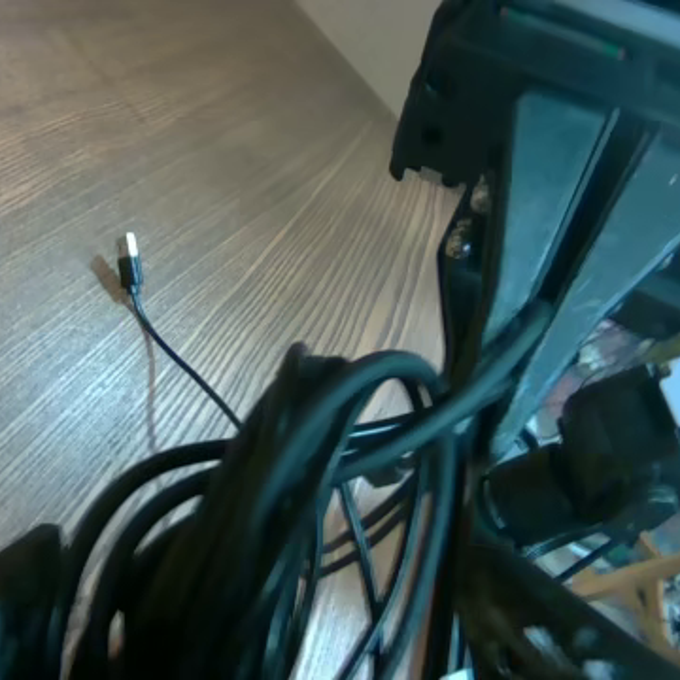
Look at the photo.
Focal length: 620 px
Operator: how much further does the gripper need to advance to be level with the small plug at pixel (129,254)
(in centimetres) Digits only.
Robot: 28.0
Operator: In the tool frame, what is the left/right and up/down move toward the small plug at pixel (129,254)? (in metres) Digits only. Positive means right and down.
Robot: [-0.085, 0.042]
